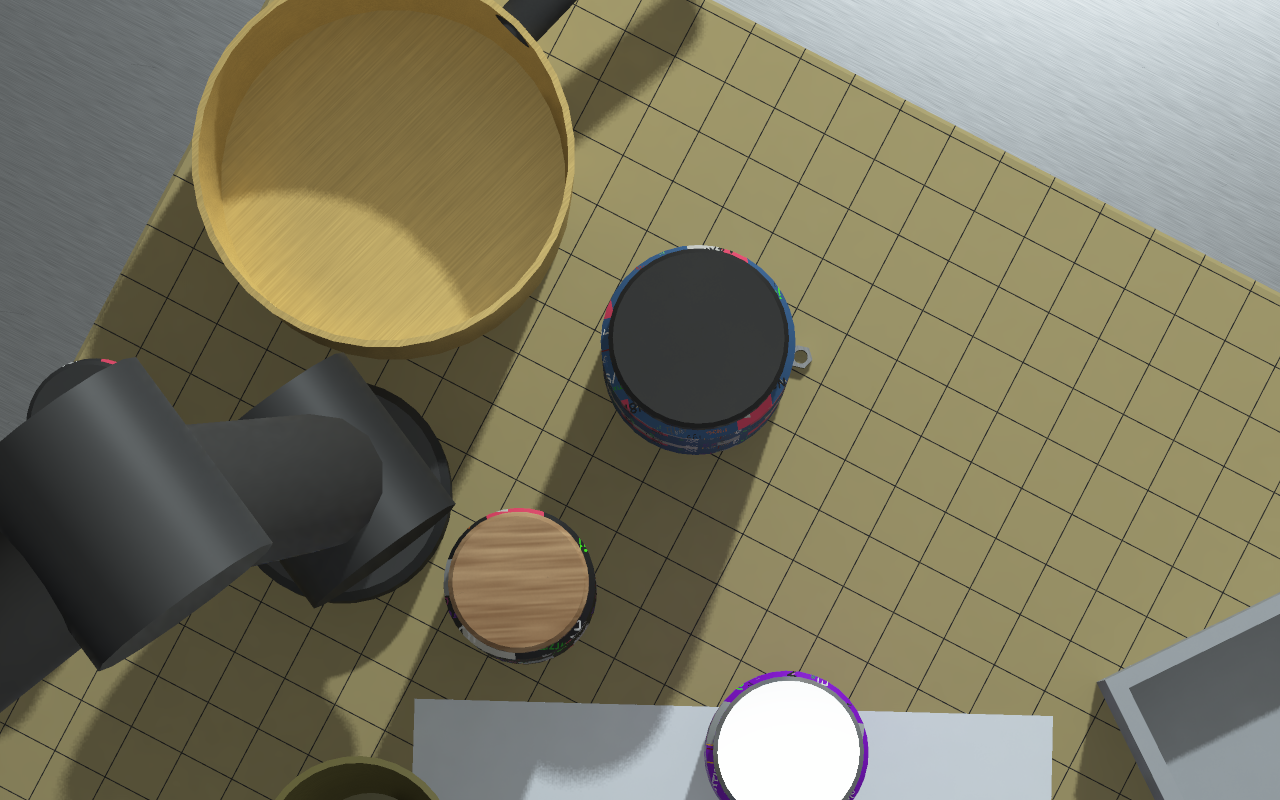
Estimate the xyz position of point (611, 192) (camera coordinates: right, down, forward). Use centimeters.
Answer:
(-1.3, -9.6, 235.2)

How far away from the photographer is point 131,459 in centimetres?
179.0

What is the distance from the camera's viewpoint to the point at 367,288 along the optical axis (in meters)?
2.345

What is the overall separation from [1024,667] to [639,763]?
0.596 ft

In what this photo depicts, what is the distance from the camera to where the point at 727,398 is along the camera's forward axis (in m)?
2.213

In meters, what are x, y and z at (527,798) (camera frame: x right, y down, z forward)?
(-0.051, 0.182, 2.331)

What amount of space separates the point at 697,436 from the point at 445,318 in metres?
0.169

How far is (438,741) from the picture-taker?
2333mm

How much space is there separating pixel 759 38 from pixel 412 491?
0.298m

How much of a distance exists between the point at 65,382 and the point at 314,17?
0.213 m

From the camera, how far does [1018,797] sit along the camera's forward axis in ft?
7.646

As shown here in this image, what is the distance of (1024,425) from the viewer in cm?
234.4

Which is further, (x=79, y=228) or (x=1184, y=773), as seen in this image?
(x=79, y=228)

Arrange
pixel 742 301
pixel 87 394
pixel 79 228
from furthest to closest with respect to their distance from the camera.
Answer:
pixel 79 228 → pixel 742 301 → pixel 87 394

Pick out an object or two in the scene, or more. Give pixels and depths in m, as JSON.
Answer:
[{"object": "pot", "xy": [387, 167], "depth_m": 2.349}]

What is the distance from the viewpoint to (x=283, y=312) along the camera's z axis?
2.253 metres

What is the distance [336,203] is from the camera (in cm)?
234.8

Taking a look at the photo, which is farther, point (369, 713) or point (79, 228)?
point (79, 228)
